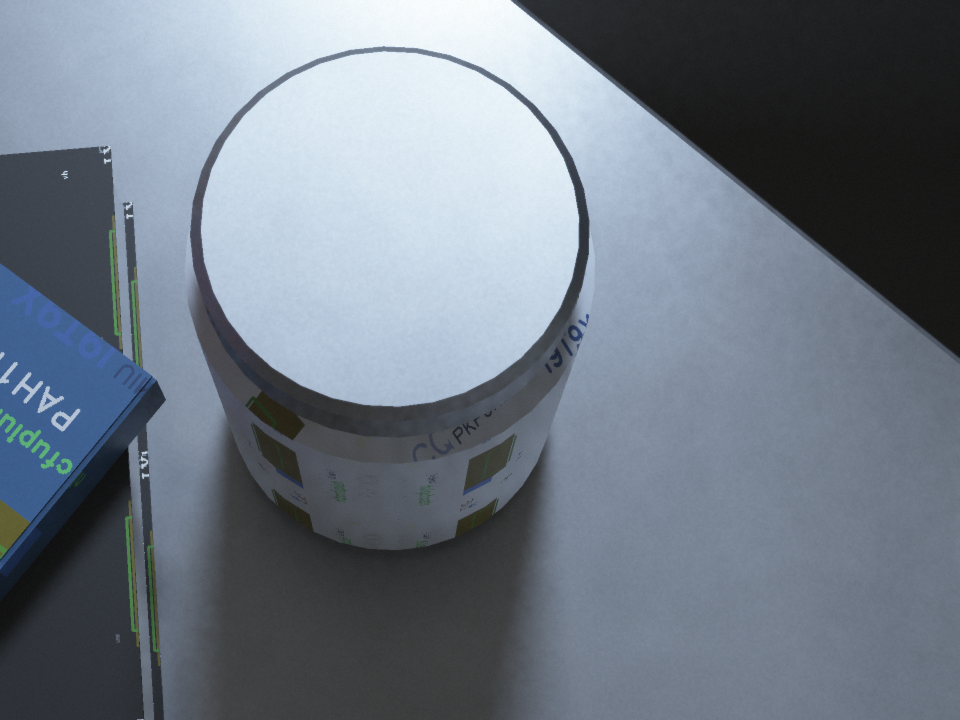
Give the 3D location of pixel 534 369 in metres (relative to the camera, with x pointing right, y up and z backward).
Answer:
(0.009, -0.002, -0.295)

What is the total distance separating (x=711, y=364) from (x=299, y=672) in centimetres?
11.6

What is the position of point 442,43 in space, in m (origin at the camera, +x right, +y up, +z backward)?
(-0.009, 0.076, -0.424)

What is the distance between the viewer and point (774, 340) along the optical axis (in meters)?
0.407

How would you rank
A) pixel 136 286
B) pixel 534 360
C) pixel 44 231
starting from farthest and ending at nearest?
pixel 136 286
pixel 44 231
pixel 534 360

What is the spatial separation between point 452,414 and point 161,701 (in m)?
0.126

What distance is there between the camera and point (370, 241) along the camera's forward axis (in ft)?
0.959

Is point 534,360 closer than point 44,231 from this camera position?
Yes

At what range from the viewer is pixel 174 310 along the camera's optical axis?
0.402 metres

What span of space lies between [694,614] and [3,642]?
14.7 centimetres

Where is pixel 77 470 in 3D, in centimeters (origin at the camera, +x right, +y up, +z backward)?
(-7.8, -2.1, -34.1)

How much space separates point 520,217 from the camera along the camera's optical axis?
29.5cm

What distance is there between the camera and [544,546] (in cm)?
39.1

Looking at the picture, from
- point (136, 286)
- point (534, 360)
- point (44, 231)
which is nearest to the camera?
point (534, 360)

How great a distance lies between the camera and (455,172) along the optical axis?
0.296 metres

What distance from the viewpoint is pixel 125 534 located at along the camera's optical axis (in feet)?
1.160

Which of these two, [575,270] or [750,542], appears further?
[750,542]

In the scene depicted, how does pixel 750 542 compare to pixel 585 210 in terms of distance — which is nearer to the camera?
pixel 585 210

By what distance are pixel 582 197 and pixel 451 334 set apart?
33 millimetres

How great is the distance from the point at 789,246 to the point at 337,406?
0.164m

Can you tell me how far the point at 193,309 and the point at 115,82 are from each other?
0.129m

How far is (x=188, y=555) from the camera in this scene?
387 millimetres

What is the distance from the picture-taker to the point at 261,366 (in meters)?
0.286
